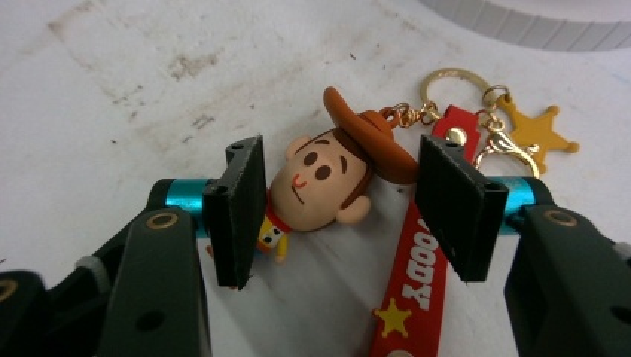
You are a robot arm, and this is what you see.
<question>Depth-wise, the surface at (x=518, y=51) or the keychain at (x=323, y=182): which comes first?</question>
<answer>the keychain at (x=323, y=182)</answer>
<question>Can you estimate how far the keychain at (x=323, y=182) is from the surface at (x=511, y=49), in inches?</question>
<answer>about 4.2 inches</answer>
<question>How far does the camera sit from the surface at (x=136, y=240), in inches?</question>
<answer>about 2.5 inches</answer>
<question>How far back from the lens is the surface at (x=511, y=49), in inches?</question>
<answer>about 5.5 inches</answer>
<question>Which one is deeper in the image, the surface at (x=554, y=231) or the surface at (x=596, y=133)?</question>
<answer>the surface at (x=596, y=133)</answer>
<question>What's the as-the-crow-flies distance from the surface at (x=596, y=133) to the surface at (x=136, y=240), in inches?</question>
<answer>about 6.2 inches</answer>
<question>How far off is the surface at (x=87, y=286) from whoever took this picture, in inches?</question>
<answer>about 2.4 inches</answer>
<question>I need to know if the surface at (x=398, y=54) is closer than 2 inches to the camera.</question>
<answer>no</answer>
